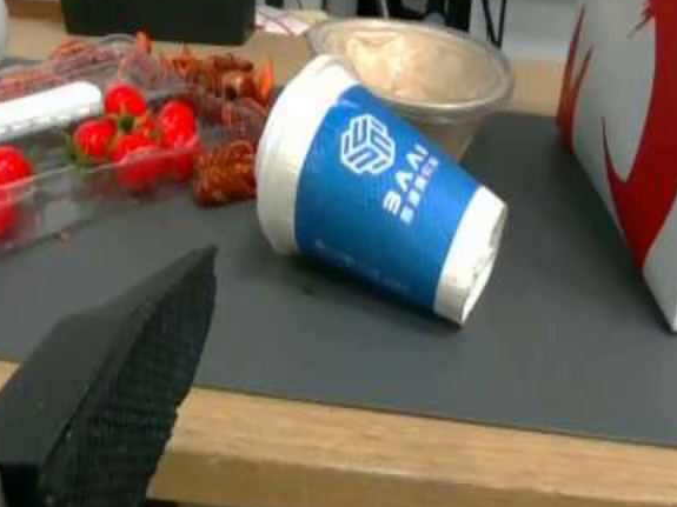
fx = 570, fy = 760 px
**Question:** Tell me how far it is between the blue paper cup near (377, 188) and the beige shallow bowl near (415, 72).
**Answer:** 0.247 meters

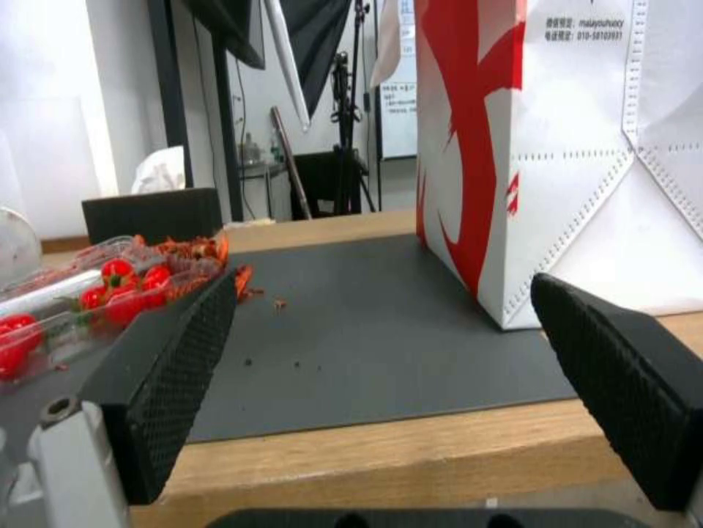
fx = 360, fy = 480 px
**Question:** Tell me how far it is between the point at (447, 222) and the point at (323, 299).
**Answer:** 0.139 meters

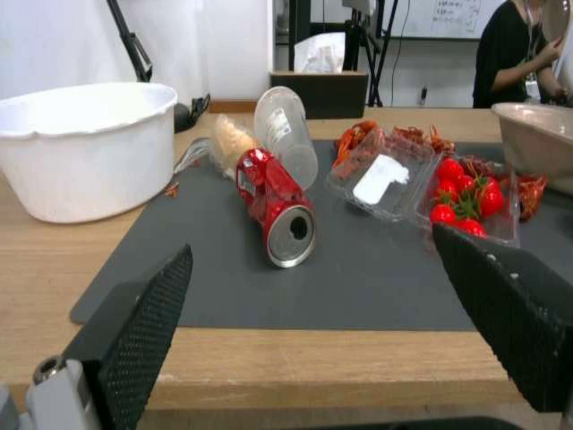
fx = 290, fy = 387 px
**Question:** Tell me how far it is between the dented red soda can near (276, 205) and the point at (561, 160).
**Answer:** 0.408 meters

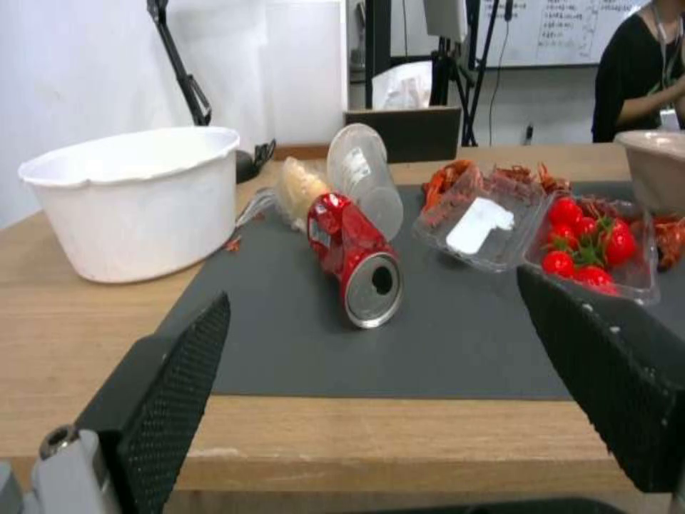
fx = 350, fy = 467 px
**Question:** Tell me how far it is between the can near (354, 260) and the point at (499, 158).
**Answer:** 0.568 meters

